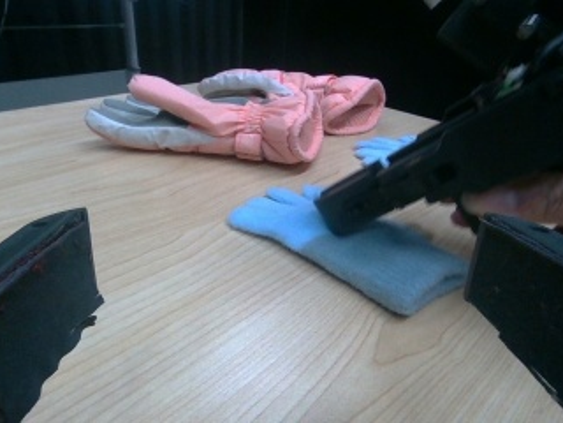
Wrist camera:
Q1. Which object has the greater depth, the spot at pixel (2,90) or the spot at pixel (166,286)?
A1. spot at pixel (2,90)

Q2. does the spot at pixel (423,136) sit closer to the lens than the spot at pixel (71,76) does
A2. Yep.

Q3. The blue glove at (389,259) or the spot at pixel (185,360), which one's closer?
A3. spot at pixel (185,360)

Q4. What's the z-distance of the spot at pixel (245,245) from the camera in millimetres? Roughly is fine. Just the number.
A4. 226

